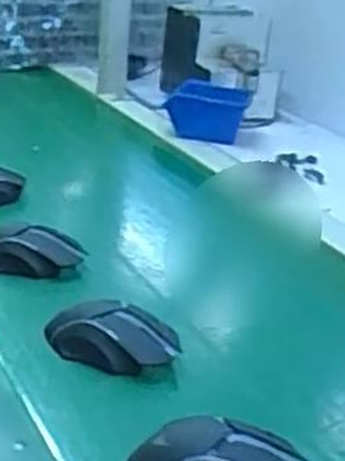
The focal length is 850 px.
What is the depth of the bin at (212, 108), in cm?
125.7
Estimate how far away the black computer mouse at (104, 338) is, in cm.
70.0
